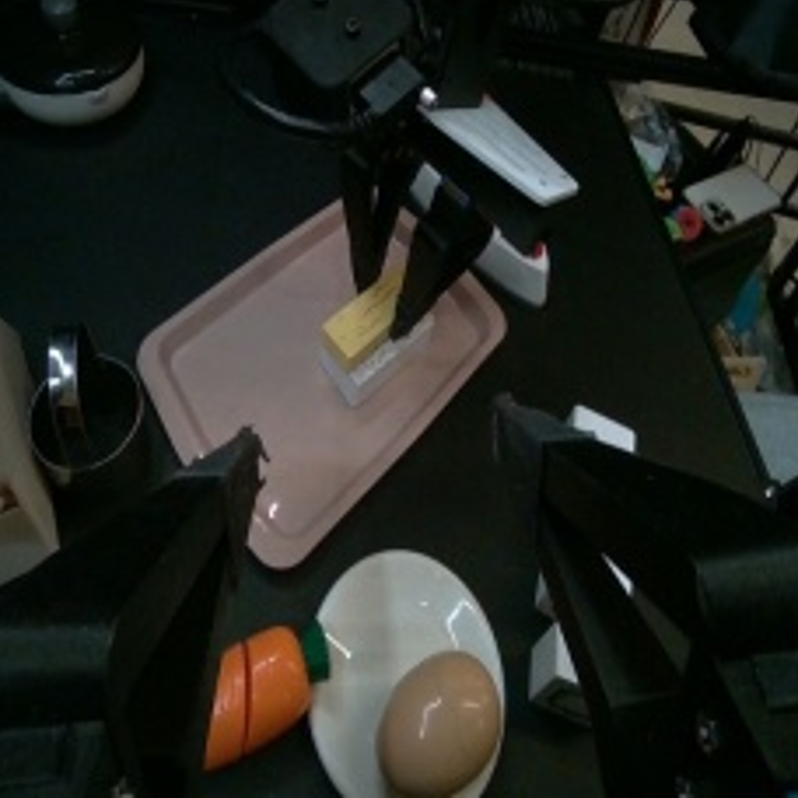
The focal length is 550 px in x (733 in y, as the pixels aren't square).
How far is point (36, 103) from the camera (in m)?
0.467
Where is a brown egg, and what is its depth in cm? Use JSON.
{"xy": [439, 719], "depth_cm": 24.4}
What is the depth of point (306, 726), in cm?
28.8
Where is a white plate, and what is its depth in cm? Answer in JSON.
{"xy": [358, 656], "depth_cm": 30.2}
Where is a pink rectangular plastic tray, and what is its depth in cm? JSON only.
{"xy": [236, 362], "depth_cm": 39.9}
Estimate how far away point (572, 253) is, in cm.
50.2
